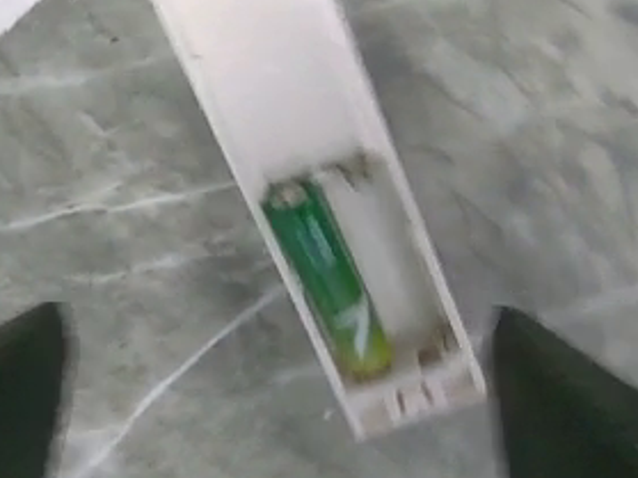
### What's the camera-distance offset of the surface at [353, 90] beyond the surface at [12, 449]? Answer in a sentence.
Depth-wise, the surface at [353, 90] exceeds the surface at [12, 449] by 0.036 m.

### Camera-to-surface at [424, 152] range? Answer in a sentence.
Looking through the camera, the surface at [424, 152] is about 0.188 m away.

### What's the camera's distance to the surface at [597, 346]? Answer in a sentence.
The distance between the camera and the surface at [597, 346] comes out to 0.208 m.

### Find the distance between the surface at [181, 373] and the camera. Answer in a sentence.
The depth of the surface at [181, 373] is 0.208 m.

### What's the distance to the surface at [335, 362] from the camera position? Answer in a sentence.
From the viewpoint of this photo, the surface at [335, 362] is 0.181 m away.

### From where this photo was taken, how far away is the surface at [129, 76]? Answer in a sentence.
The depth of the surface at [129, 76] is 0.180 m.

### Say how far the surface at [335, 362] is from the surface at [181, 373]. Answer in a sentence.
The 3D distance between the surface at [335, 362] and the surface at [181, 373] comes to 0.045 m.

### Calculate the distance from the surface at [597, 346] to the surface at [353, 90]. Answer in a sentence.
A string stretched from the surface at [597, 346] to the surface at [353, 90] would measure 0.091 m.

